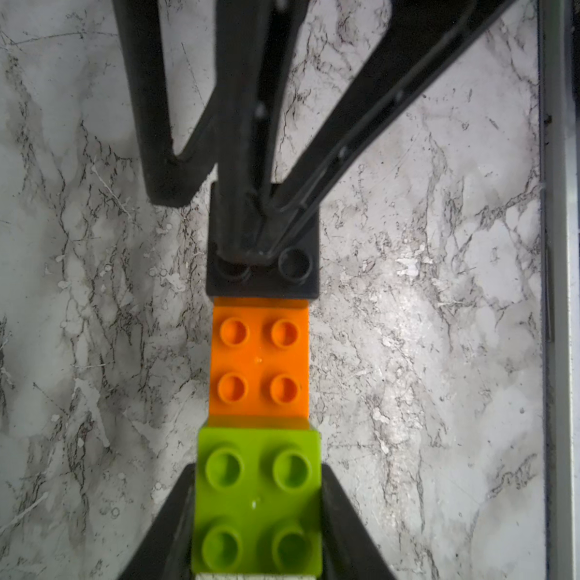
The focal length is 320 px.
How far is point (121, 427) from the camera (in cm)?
20.9
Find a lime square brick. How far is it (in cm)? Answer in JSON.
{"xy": [258, 468], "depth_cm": 7.9}
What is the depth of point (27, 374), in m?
0.211
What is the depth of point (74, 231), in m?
0.228
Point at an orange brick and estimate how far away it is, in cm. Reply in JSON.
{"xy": [258, 373], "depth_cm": 9.5}
